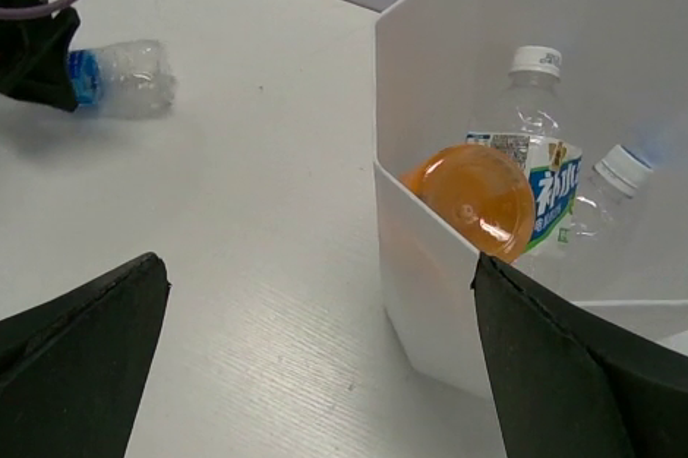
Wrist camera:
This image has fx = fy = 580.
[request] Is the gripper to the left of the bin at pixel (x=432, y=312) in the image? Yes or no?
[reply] yes
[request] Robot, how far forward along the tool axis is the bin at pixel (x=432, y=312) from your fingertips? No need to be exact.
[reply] The bin at pixel (x=432, y=312): 8 centimetres.
